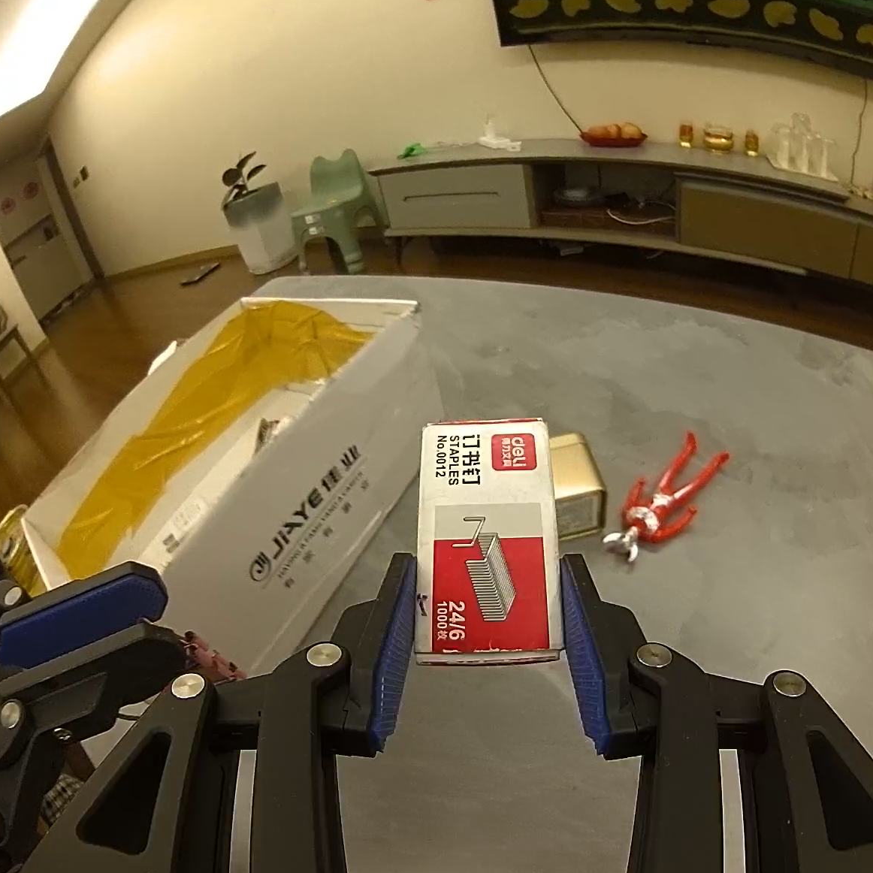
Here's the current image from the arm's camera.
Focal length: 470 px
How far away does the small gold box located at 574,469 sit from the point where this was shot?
That's 28.4 centimeters.

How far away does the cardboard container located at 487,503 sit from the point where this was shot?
That's 12.5 centimeters.

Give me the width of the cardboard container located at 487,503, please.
About 3.6 centimeters.

